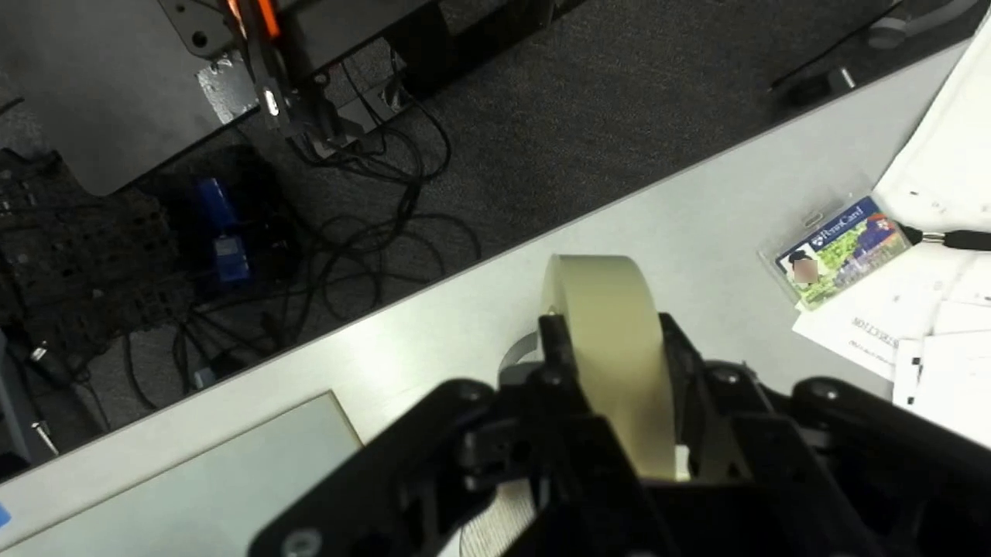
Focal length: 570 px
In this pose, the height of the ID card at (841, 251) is 1.5 centimeters.
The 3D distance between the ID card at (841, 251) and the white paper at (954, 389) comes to 16.9 centimeters.
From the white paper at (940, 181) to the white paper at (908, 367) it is 15.9 centimeters.
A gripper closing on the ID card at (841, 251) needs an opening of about 5.5 centimeters.
